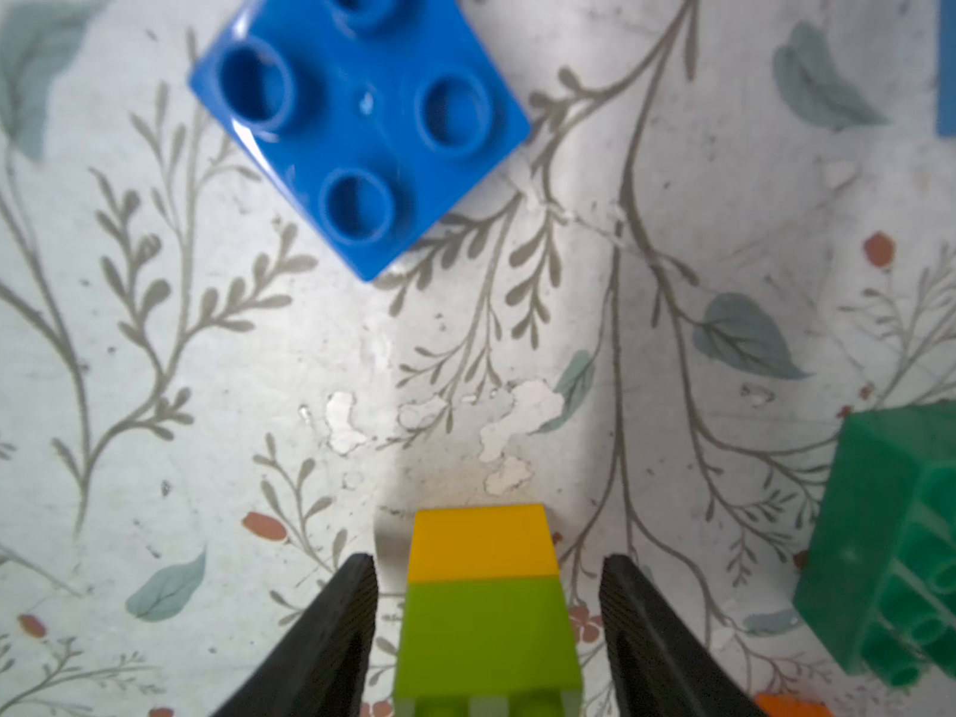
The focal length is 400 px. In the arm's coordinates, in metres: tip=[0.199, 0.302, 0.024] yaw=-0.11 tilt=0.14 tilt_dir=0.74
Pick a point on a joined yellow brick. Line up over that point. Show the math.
Joined yellow brick: pixel (483, 539)
Spot straight below the gripper: (486, 542)
Gap right in the image ≈ -0.001 m
Gap up in the image ≈ 0.011 m
Image right, in the arm's axes = (cos(yaw), sin(yaw)) = (cos(-0.11), sin(-0.11)) = (0.994, -0.110)
Image up, in the arm's axes = (-sin(yaw), cos(yaw)) = (0.110, 0.994)
Move = gap right * image right + gap up * image up = -0.001 * (0.994, -0.110) + 0.011 * (0.110, 0.994) = (0.000, 0.011) m
New position = tip + move = (0.199, 0.302) + (0.000, 0.011) = (0.199, 0.313) m
Distance to move = sqrt(0.000^2 + 0.011^2) = 0.011 m
Lined up before moving (within 0.02 m)? 0.011 < 0.02, so yes
